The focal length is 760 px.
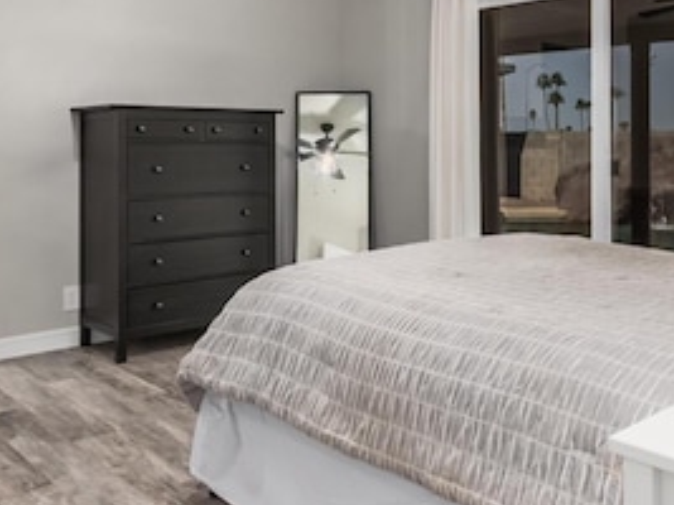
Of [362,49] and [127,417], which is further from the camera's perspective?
[362,49]

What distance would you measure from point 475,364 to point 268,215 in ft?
9.76

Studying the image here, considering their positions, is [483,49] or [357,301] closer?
[357,301]

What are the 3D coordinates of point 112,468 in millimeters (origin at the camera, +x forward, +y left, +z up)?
(2734, 777, -734)

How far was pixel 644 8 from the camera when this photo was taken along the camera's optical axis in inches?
147

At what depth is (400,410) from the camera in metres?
1.77

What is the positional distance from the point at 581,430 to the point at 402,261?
110 centimetres

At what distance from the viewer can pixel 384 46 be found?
4.94 metres

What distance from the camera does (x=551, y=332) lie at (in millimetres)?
1630

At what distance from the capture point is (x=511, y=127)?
4429 mm

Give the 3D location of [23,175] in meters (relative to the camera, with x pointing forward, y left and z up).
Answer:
(4.03, 1.66, 0.42)

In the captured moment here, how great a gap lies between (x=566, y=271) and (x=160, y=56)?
9.80 ft

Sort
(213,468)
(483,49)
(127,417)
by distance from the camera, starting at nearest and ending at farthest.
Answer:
(213,468)
(127,417)
(483,49)

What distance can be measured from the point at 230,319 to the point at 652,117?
254 centimetres

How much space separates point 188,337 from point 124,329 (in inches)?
24.0

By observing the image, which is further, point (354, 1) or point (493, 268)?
point (354, 1)

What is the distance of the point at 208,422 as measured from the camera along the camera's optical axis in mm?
2477

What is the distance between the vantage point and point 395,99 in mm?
4907

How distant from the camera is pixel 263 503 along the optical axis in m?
2.30

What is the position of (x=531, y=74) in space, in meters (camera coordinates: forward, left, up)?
(4.29, -1.11, 1.02)

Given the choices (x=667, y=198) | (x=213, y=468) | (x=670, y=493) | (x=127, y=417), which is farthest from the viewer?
(x=667, y=198)

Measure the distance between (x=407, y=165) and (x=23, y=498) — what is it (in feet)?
10.1

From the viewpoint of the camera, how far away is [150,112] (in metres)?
3.86
